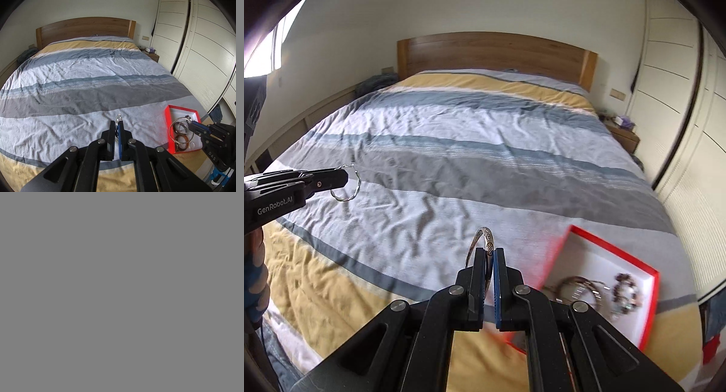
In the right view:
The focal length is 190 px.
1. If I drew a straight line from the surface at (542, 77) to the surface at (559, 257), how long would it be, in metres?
1.432 m.
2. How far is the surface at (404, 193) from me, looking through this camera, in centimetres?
36.5 cm.
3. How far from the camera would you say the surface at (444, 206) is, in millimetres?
350 mm.
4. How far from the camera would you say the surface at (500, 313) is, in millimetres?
65 mm.
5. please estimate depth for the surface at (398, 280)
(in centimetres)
23.7 cm.
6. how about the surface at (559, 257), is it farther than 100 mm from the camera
Yep.
